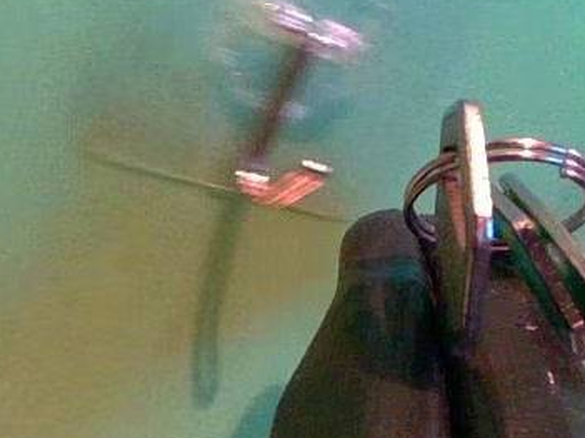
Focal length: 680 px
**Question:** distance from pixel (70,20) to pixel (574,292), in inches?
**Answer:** approximately 2.7 in

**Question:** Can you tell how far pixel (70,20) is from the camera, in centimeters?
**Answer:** approximately 8.8 cm

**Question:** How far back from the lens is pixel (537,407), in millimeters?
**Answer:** approximately 61 mm

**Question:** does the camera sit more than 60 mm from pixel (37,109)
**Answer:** yep

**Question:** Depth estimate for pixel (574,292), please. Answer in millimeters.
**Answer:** approximately 68 mm

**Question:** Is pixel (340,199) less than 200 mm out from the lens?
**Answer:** yep

